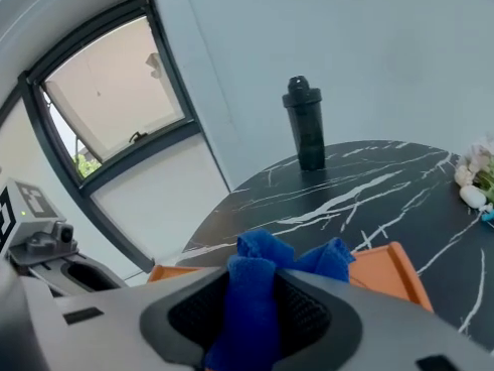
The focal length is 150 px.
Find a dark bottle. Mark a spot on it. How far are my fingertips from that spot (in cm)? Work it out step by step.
Where the fingertips would meet: pixel (245, 267), depth: about 10.7 cm
Dark bottle: pixel (305, 127), depth: about 31.9 cm
Ahead = object depth - fingertip depth = 31.9 - 10.7 = 21.2 cm
Right of the fingertips: about 12.2 cm
Down from the fingertips: about -20.8 cm
Distance = sqrt(ahead^2 + right^2 + down^2) = sqrt(21.2^2 + 12.2^2 + (-20.8)^2) = 32.1 cm
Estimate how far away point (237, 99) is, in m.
0.559
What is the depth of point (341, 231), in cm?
20.9
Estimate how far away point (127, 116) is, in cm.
78.9
